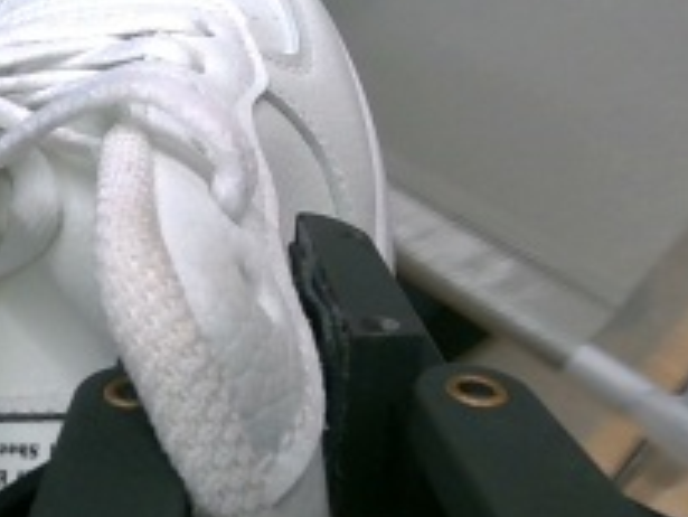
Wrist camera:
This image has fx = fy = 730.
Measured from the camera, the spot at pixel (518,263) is 22.0 cm away.
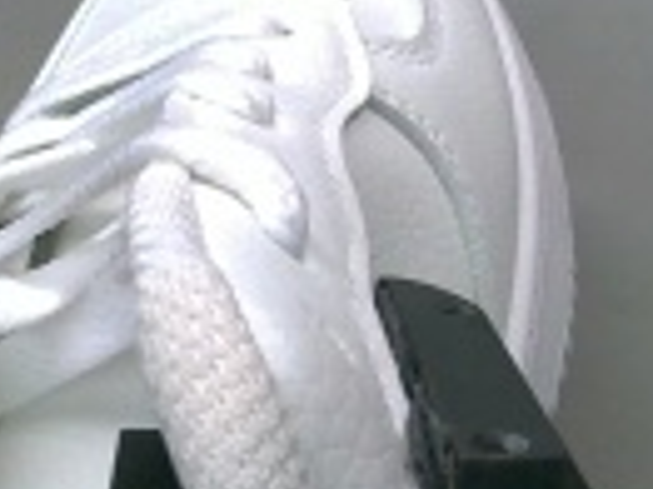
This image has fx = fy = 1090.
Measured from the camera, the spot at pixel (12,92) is 34.9 cm away.
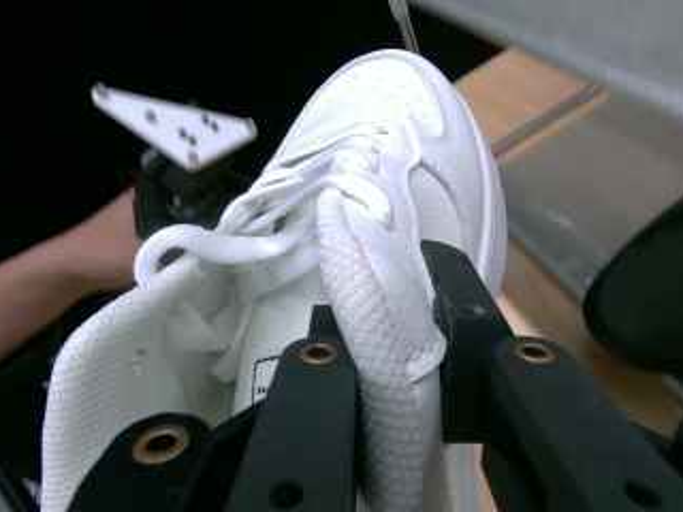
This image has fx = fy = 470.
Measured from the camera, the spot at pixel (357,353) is 7.4 cm away.
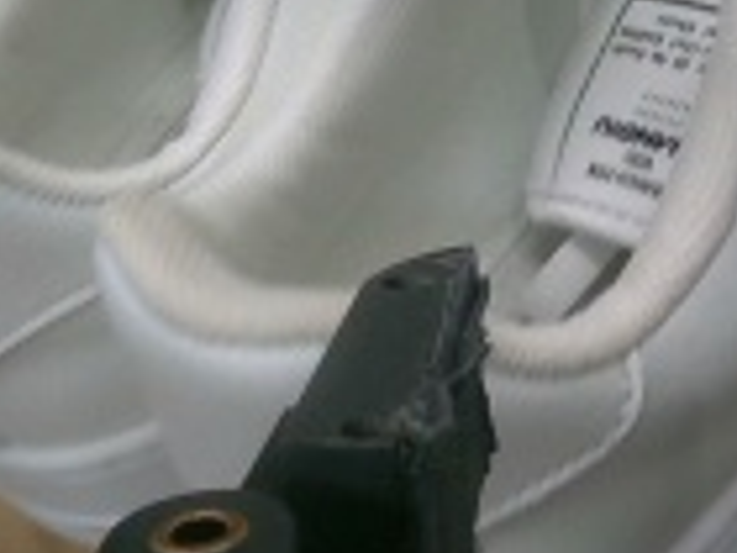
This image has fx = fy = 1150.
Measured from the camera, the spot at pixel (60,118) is 23.8 cm away.
